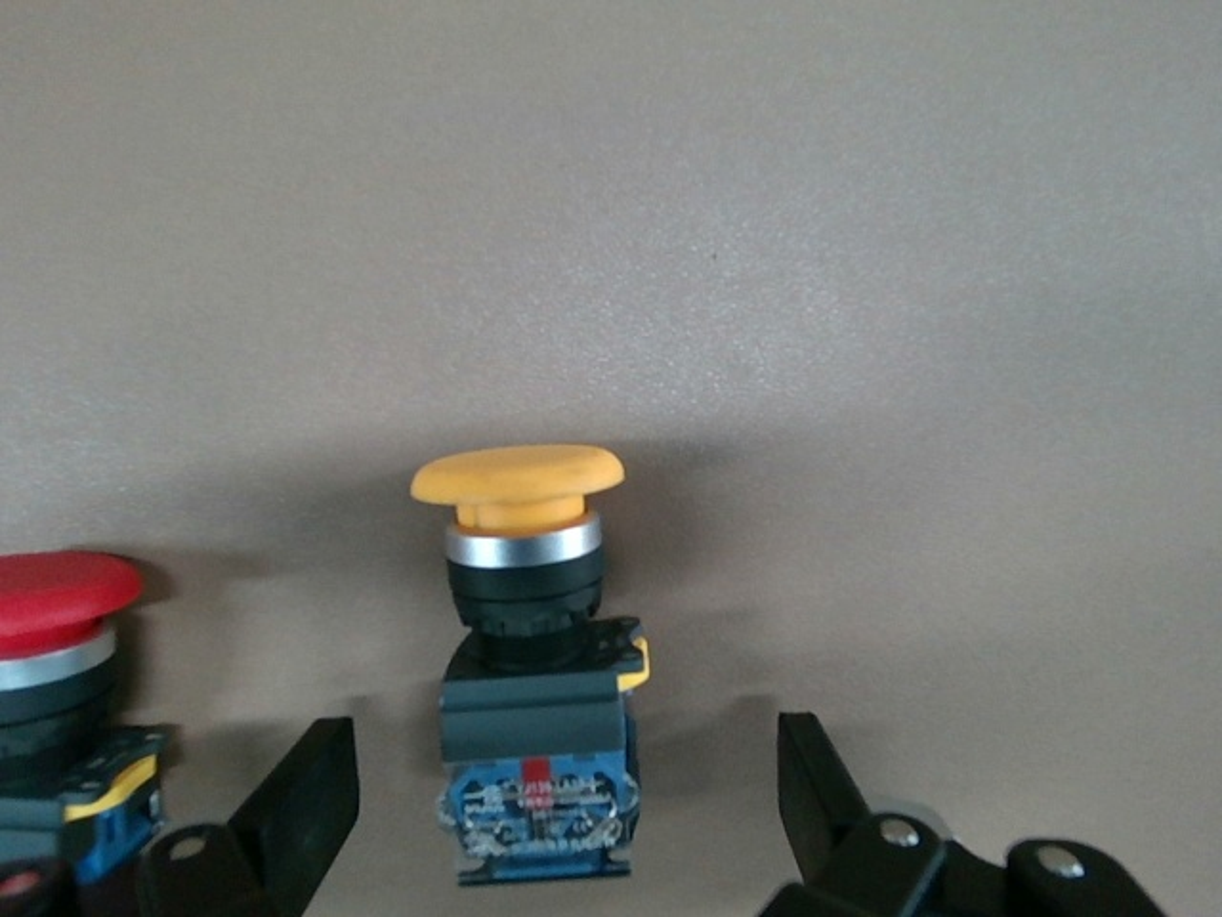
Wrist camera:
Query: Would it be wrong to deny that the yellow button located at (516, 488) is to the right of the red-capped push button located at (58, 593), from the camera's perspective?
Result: yes
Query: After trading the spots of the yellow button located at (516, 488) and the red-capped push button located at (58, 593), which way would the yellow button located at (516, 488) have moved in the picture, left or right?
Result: left
